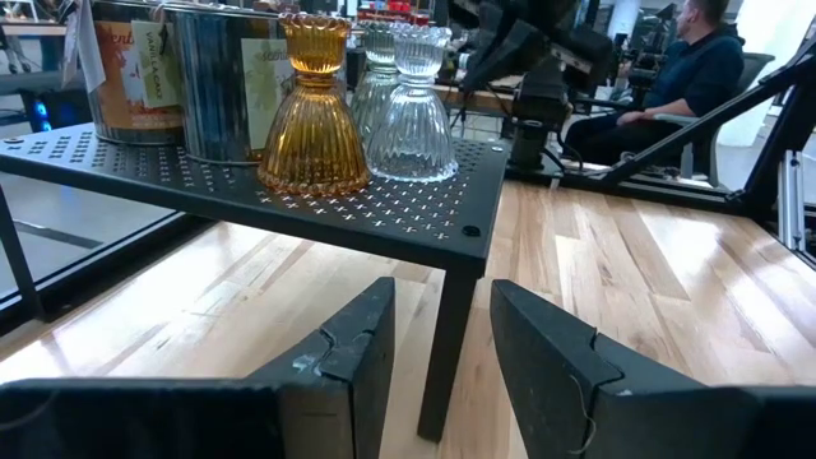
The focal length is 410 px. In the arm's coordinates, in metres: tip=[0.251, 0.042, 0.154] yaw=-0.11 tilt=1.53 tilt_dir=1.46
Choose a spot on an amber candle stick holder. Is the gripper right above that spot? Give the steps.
Amber candle stick holder: pixel (313, 163)
Going straight down, the gripper lands: below the picture
Offset right in the picture ≈ -0.066 m
Offset up in the picture ≈ 0.135 m
Picture right, in the arm's axes = (cos(yaw), sin(yaw)) = (cos(-0.11), sin(-0.11)) = (0.994, -0.110)
Picture up, in the arm's axes = (-sin(yaw), cos(yaw)) = (0.110, 0.994)
Move = offset right × picture right + offset up × picture up = -0.066 × (0.994, -0.110) + 0.135 × (0.110, 0.994) = (-0.051, 0.141) m
Target = tip + move = (0.251, 0.042) + (-0.051, 0.141) = (0.200, 0.183) m
Length of the move = √((-0.051)² + 0.141²) = 0.150 m
Lined up (within 0.02 m)? 0.150 ≥ 0.02, so no
